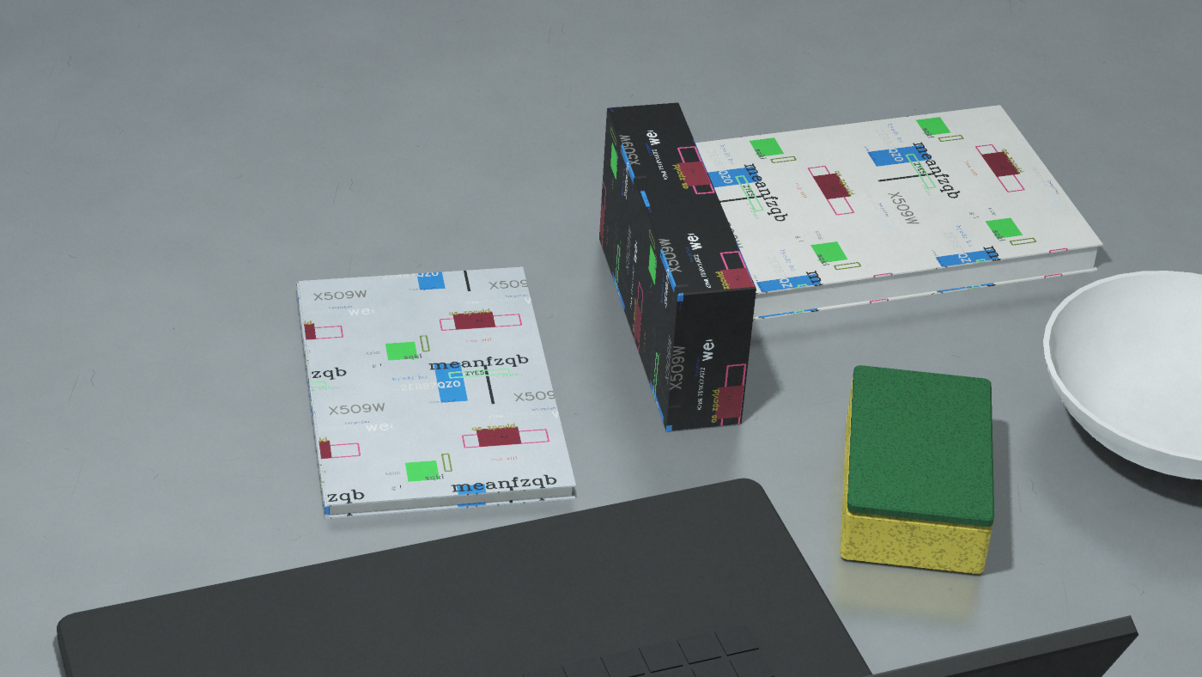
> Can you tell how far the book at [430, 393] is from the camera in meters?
Around 1.31 m.
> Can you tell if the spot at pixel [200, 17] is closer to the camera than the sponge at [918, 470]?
No.
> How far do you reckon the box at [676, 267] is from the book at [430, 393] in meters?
Around 0.15 m.
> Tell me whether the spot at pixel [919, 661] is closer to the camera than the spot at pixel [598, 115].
Yes.
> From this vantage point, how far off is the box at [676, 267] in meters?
Around 1.27 m.
